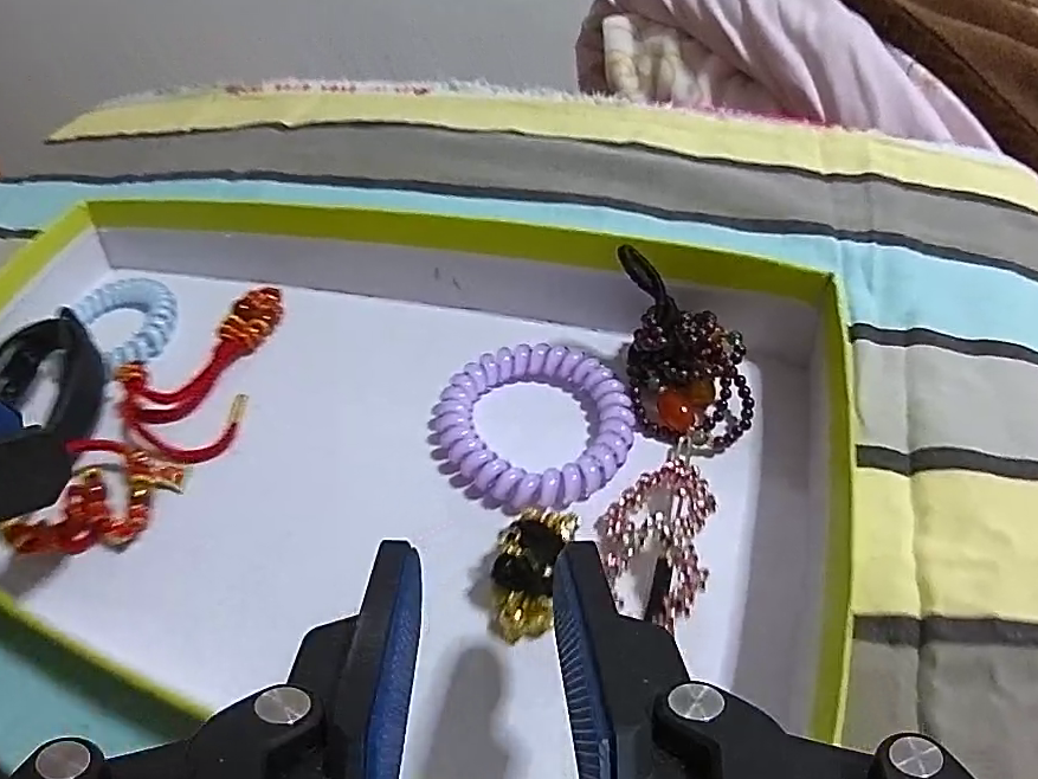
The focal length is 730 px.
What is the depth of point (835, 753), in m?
0.07
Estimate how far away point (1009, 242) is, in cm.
23.2
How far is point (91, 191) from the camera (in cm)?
33.8
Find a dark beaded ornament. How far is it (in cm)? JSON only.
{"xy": [694, 397], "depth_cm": 18.5}
